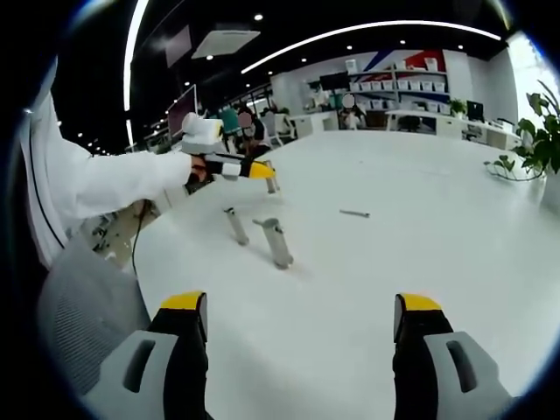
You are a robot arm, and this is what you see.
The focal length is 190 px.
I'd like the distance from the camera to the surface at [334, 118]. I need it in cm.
353.5

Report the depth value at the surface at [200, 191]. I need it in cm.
59.6

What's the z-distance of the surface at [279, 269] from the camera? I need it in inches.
8.9

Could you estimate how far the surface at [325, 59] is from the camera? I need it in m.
4.097

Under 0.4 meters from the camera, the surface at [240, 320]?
yes

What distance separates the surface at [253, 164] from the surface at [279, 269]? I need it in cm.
19.0

